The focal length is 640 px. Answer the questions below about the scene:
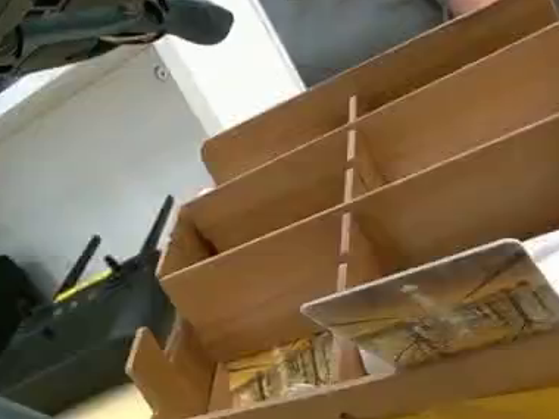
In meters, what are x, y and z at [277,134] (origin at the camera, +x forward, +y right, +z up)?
(0.290, -0.001, 0.034)

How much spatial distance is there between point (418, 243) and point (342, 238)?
3.1 cm

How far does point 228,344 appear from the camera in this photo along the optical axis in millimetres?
256

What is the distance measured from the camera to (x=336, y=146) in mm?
252

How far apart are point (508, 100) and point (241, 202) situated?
0.113 meters

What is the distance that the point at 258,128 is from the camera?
291 mm

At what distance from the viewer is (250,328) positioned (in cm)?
25.1

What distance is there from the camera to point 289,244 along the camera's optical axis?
231 mm

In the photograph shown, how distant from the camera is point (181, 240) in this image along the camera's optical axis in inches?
10.59

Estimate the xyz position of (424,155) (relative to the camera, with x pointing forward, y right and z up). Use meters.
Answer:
(0.251, 0.057, 0.021)

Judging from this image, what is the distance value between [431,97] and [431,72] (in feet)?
0.082

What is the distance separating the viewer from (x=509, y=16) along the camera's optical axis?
0.246m

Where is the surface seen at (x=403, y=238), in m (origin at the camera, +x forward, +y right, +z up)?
(0.226, 0.044, -0.011)

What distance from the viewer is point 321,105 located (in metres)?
0.280

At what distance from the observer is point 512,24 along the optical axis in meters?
0.247

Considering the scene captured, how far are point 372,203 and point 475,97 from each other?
6.0 centimetres
